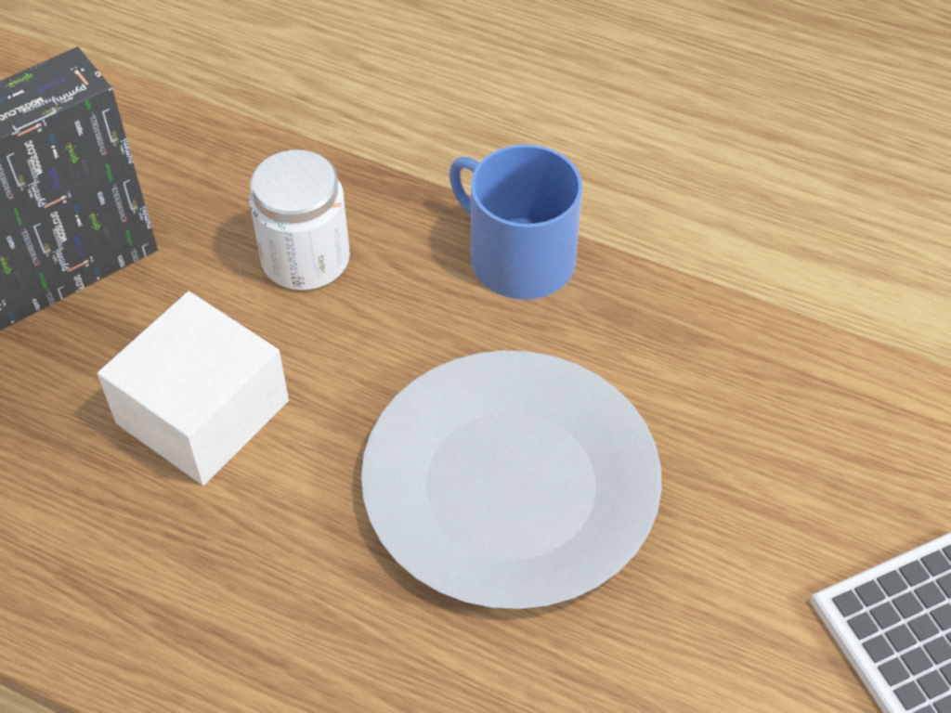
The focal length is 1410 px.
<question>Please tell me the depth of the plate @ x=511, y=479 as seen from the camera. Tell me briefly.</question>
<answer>108 cm, roughly.</answer>
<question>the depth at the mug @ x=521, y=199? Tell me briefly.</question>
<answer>Roughly 121 cm.</answer>
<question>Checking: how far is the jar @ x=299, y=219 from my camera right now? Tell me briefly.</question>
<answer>The depth is 112 cm.</answer>
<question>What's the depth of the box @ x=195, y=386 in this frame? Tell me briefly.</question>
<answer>That's 105 cm.</answer>
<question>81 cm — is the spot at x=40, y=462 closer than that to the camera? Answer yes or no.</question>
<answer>no</answer>
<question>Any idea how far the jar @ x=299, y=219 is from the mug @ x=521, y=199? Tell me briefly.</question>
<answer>The distance is about 20 cm.</answer>
